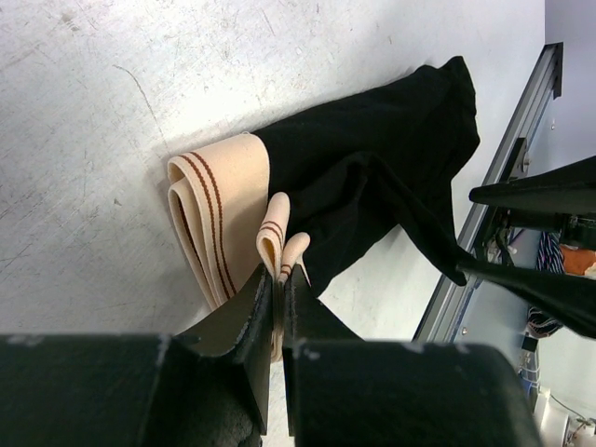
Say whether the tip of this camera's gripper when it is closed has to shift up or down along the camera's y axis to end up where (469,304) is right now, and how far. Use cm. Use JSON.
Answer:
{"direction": "down", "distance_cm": 7.6}

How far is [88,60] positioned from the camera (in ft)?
0.357

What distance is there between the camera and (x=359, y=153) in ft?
0.644

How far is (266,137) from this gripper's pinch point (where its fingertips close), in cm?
5.7

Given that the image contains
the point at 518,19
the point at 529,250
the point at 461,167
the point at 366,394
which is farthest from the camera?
the point at 529,250

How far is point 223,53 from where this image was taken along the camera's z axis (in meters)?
0.143

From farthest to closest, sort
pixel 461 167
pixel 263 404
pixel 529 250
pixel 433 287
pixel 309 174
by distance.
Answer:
1. pixel 529 250
2. pixel 433 287
3. pixel 461 167
4. pixel 309 174
5. pixel 263 404

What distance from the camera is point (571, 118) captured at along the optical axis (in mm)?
652

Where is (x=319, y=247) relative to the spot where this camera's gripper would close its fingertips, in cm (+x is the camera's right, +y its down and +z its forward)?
(1.7, -0.8, 2.9)

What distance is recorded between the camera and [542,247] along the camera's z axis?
753mm

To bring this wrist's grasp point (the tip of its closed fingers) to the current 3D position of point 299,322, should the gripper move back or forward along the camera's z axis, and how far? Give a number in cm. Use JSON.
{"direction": "back", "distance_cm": 6.4}

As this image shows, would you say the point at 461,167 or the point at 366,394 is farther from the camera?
the point at 461,167

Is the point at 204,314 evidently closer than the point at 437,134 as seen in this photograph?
Yes

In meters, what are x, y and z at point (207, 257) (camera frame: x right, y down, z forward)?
(-0.034, 0.011, 0.140)

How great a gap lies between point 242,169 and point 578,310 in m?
0.172

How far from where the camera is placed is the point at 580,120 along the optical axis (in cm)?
64.5

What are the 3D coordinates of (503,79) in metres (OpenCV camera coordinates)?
(0.237, -0.169, 0.414)

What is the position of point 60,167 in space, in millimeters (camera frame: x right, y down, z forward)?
(-70, -18, 108)

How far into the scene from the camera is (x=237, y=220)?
149 millimetres

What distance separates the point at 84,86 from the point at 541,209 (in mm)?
227

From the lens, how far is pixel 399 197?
214 millimetres

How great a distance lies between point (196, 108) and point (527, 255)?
0.710 meters

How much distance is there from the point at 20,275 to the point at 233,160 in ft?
0.255

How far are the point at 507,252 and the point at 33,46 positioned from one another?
1.751ft

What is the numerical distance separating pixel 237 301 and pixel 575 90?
0.757 metres

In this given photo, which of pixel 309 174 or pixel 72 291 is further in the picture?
pixel 309 174

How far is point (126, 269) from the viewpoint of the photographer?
127 mm
